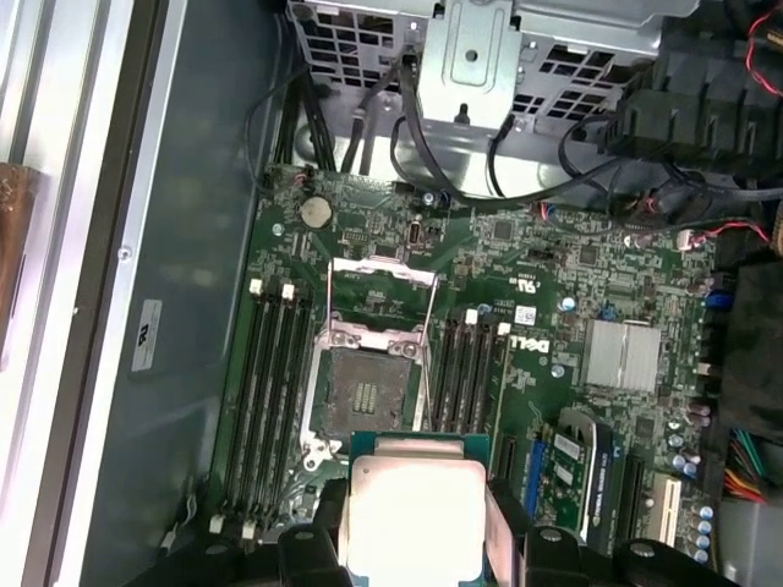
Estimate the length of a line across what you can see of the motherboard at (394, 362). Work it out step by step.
Real size ≈ 30.4 cm
Endpoints: (231, 349), (695, 388)
Size in pixels = sqrt((695 - 231)^2 + (388 - 349)^2) = 466 px
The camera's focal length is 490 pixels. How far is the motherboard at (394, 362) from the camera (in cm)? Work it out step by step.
Depth = focal length * real size / size in pixels = 490 * 30.4 / 466 = 32.0 cm
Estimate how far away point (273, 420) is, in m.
0.31
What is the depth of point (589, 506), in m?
0.24
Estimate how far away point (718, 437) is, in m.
0.30
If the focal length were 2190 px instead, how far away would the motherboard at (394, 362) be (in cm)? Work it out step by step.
Depth = focal length * real size / size in pixels = 2190 * 30.4 / 466 = 142.9 cm
